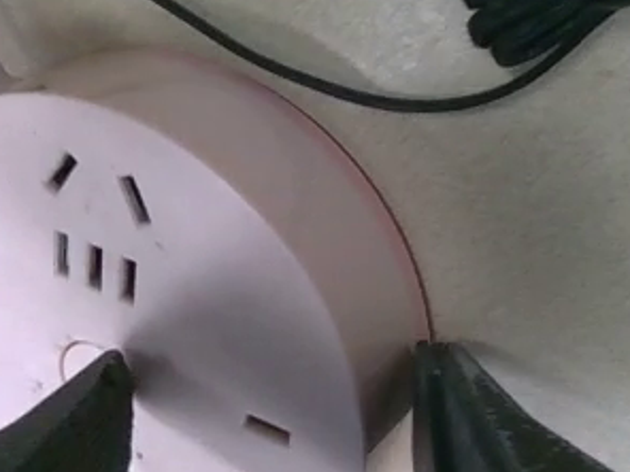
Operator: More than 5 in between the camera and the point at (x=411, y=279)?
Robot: Yes
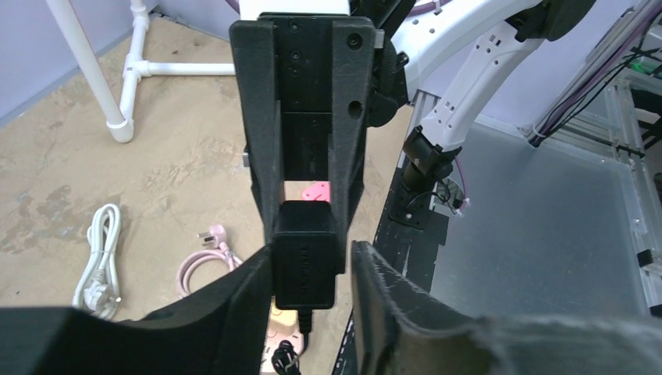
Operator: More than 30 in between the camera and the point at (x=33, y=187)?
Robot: No
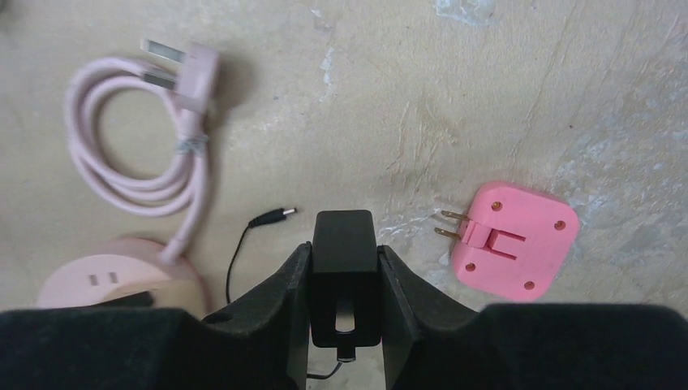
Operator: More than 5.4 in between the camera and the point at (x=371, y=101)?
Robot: Yes
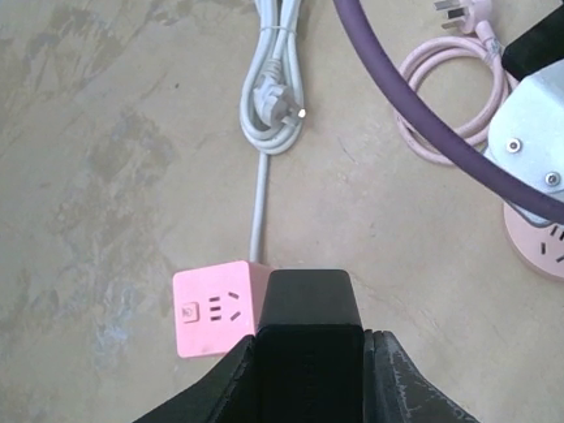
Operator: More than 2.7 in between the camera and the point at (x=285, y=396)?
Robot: Yes
